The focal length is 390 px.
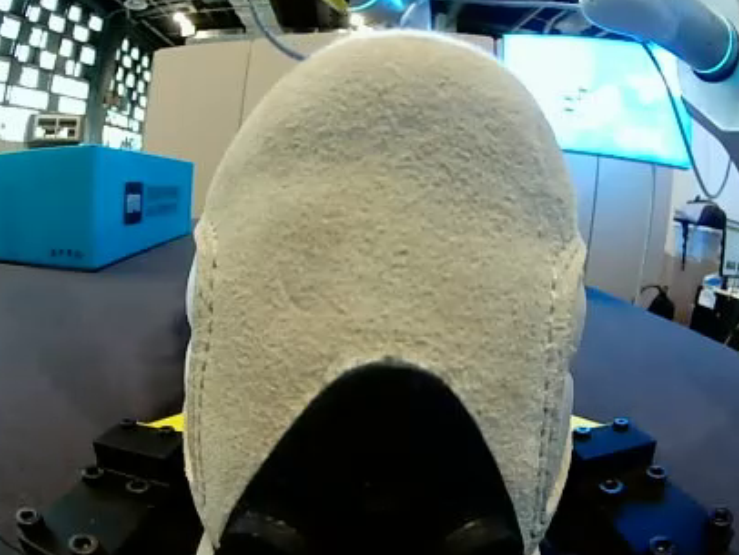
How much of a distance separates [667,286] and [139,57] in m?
7.857

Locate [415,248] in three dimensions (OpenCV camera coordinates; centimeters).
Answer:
(0.8, -0.5, 6.6)

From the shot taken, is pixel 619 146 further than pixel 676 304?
No

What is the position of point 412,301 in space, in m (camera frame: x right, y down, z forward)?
(0.007, 0.004, 0.065)

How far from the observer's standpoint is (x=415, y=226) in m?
0.067

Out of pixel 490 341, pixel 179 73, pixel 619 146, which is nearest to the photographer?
pixel 490 341

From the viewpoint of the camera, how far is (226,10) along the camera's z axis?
189.09 inches

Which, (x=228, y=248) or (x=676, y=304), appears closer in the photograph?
(x=228, y=248)

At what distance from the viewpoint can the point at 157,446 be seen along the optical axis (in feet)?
0.246

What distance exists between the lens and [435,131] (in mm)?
66

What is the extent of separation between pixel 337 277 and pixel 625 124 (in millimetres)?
2010

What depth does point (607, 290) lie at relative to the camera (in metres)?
2.327

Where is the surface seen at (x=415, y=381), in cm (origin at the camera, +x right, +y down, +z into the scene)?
(0.7, 1.7, 6.0)

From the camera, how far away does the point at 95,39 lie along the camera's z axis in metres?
4.227

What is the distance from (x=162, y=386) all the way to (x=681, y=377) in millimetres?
332

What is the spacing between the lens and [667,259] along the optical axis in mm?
2305

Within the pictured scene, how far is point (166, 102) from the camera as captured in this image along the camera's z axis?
2.249 metres

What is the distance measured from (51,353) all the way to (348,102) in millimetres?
229

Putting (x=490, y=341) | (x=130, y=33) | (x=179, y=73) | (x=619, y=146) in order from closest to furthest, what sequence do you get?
(x=490, y=341), (x=619, y=146), (x=179, y=73), (x=130, y=33)

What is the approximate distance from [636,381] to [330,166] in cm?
24.6

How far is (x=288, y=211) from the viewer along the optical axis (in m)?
0.069

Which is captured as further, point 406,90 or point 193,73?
point 193,73

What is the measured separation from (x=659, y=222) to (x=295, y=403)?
319.0cm
